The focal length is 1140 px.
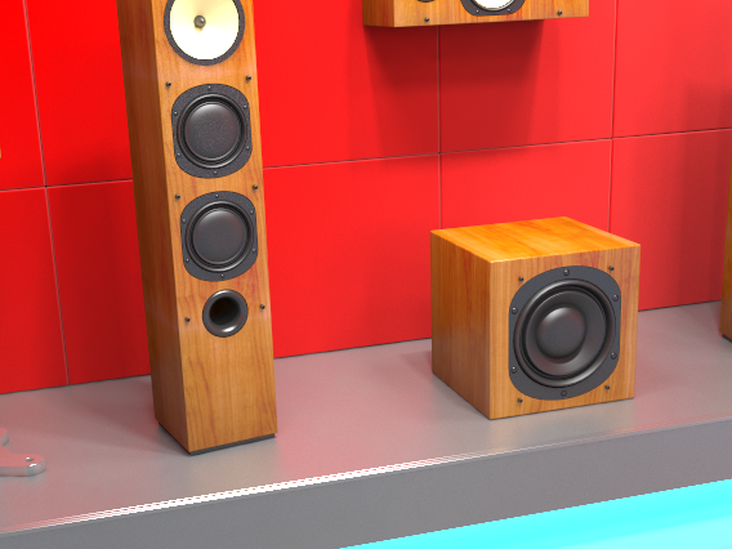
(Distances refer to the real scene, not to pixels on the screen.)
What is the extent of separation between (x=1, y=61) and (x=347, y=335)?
110cm

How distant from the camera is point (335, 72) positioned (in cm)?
286

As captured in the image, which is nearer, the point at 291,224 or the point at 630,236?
the point at 291,224

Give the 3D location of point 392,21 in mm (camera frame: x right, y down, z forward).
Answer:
(59, -576, 2650)

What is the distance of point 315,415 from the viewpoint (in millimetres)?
2574

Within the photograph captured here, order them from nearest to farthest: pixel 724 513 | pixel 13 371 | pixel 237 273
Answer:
pixel 237 273
pixel 724 513
pixel 13 371

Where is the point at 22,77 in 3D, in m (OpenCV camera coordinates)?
(-0.79, -0.45, 2.63)

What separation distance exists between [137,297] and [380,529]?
36.6 inches

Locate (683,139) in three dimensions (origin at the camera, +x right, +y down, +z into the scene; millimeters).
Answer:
(877, -370, 3216)

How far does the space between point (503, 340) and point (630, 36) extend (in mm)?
1066

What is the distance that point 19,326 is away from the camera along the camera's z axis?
275 cm

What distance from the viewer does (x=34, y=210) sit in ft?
8.86

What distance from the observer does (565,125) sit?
309 centimetres

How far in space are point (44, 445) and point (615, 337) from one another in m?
1.28

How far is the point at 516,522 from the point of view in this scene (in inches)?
101

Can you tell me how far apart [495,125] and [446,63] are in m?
0.21

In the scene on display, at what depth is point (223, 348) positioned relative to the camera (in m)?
2.35

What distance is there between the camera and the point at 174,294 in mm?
2280

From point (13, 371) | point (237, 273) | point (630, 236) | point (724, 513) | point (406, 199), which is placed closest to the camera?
point (237, 273)

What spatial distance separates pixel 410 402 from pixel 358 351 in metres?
0.42

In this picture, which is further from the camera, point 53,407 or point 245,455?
point 53,407

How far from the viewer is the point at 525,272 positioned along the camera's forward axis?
2457mm

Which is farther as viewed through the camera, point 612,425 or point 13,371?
point 13,371
